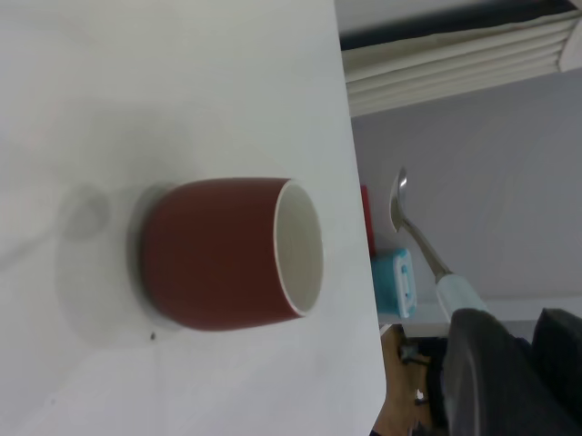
Give me the depth of the surface at (x=524, y=270). In feet, please.

4.9 ft.

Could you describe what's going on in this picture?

A dark red cup with a pale interior sits on a white surface, seen through a strongly distorting wide-angle lens. To the right are a spoon with a pale handle and a light blue object, with dark gripper parts in the lower right corner. The background is mostly grey, with some cream-coloured folds or slats near the top.

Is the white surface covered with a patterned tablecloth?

No, it looks plain.

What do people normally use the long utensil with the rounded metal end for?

It is normally used for stirring, scooping or eating food.

